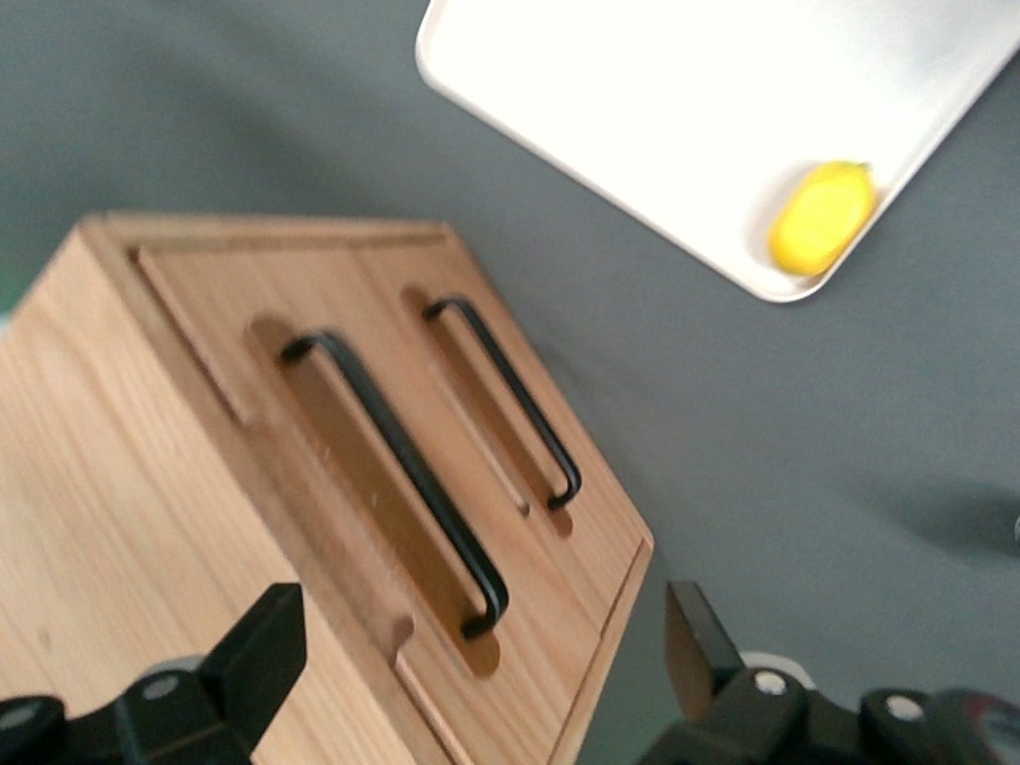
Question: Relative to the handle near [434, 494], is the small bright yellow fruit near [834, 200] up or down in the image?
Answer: up

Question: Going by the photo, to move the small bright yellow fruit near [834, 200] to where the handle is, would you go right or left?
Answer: left

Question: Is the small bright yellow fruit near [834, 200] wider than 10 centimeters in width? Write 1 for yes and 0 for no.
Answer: 0

